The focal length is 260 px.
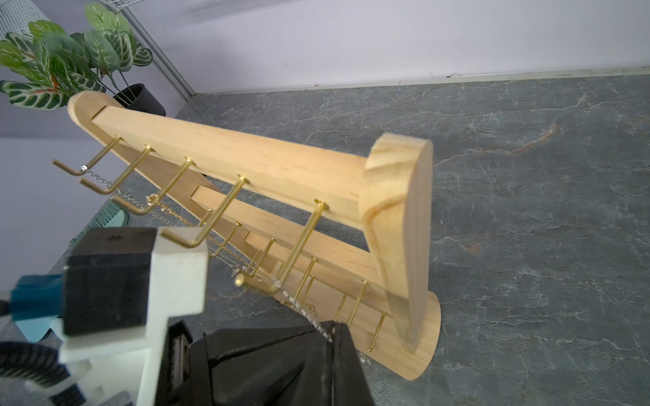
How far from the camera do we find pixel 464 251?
0.318m

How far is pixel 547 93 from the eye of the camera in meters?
0.392

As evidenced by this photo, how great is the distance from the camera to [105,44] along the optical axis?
408 mm

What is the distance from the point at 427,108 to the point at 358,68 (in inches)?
7.26

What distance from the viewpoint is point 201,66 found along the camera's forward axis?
2.328ft

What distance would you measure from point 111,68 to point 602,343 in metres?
0.729

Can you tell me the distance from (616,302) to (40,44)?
0.779m

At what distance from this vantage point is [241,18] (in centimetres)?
55.6

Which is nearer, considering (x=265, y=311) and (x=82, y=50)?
(x=265, y=311)

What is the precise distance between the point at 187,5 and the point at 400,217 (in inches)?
29.05

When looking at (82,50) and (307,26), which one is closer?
(82,50)

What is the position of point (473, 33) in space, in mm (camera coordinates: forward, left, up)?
(422, -251, 267)

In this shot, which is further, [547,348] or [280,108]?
[280,108]

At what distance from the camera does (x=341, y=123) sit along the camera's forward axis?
50.6cm

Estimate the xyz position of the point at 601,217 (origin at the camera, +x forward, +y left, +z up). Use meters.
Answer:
(0.289, -0.317, -0.016)

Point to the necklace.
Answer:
(306, 314)

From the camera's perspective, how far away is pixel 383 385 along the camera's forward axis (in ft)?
0.910

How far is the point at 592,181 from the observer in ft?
1.018
